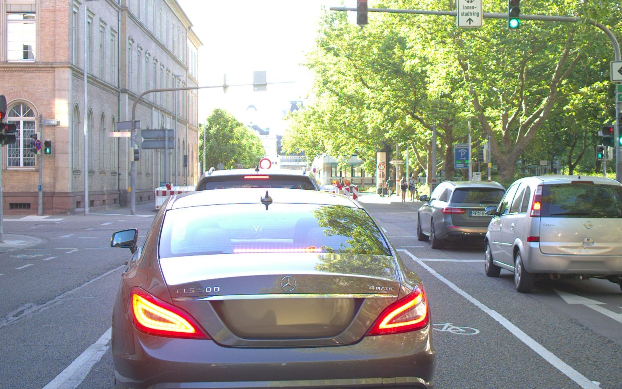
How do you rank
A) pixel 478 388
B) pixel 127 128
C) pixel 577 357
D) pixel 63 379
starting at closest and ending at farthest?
pixel 478 388 < pixel 63 379 < pixel 577 357 < pixel 127 128

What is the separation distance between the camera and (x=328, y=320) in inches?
227

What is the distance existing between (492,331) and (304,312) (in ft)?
19.3

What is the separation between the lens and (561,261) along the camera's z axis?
14351 mm

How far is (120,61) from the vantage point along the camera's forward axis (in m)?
54.1

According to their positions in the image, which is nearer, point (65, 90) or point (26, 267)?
point (26, 267)

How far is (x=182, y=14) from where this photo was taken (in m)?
77.5

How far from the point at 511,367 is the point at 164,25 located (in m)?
62.1

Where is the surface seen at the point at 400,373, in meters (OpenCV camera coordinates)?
(0.47, 0.93, 5.70)

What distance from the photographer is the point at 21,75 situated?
145ft

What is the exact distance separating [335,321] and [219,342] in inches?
23.8

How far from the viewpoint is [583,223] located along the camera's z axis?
47.1 ft

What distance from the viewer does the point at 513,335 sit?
10971mm

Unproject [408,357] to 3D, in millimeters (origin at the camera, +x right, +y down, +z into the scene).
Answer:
(514, 852, 5703)

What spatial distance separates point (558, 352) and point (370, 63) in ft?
204

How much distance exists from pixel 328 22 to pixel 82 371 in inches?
2499

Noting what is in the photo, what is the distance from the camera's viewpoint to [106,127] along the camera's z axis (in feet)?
165

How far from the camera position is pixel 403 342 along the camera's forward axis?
19.1 feet

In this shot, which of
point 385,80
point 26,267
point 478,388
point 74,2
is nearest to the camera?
point 478,388

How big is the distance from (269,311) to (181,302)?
0.45 meters

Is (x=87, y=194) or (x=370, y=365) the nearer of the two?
(x=370, y=365)

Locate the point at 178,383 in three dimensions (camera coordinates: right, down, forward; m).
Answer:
(-0.66, 0.96, 5.60)

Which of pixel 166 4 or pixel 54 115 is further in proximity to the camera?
pixel 166 4
